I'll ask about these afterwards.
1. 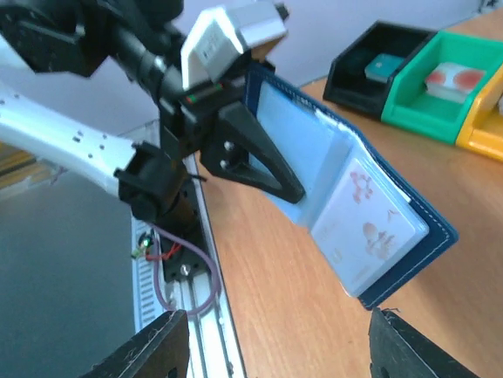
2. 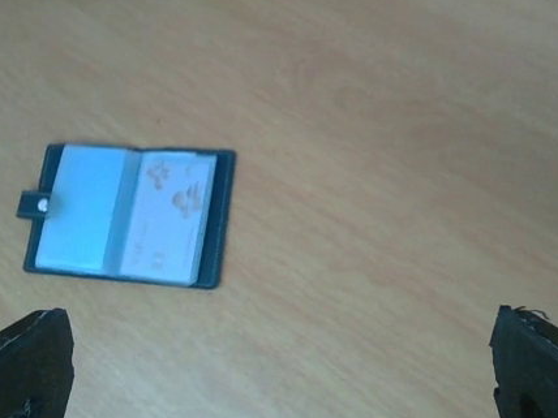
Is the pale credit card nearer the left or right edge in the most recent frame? Left.
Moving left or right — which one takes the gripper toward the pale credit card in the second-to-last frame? Right.
